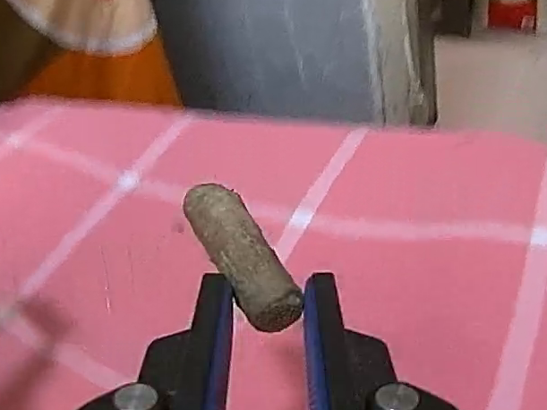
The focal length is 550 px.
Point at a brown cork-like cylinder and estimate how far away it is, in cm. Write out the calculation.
Position in the image: (243, 269)
Opposite edges: (196, 186), (289, 327)
Span in pixels = √((289 - 196)² + (327 - 186)²) = 169 px
Actual span ≈ 4.0 cm
Distance = focal length · actual span / span in pixels = 550 · 4.0 / 169 = 13.0 cm
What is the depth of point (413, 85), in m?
0.69
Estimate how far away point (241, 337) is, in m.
0.19
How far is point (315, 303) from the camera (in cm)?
10.7
